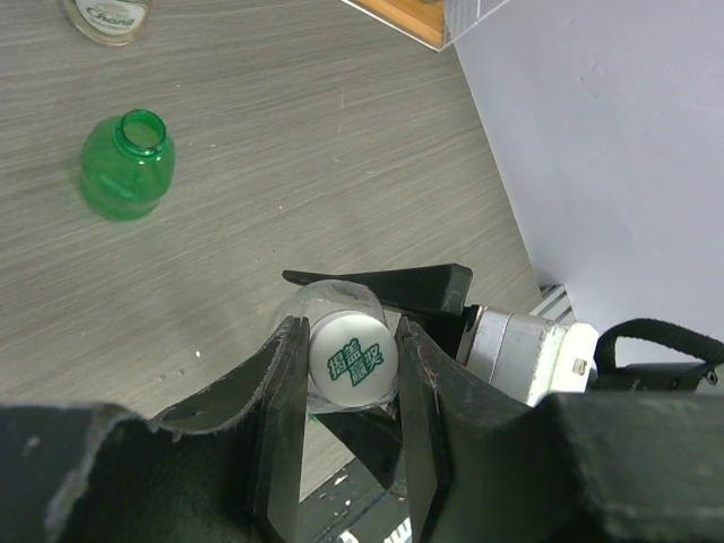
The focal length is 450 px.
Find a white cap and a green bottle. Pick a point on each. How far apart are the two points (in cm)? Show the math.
White cap: at (353, 350), depth ≈ 13.0 cm
Green bottle: at (129, 153), depth ≈ 26.8 cm
Gap in the image plane ≈ 16.9 cm
Depth gap = 26.8 − 13.0 = 13.8 cm
Total distance = √(gap in the image plane² + depth gap²) = √(16.9² + 13.8²) = 21.8 cm
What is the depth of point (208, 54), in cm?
45.1
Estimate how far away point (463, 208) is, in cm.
64.0
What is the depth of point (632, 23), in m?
0.52
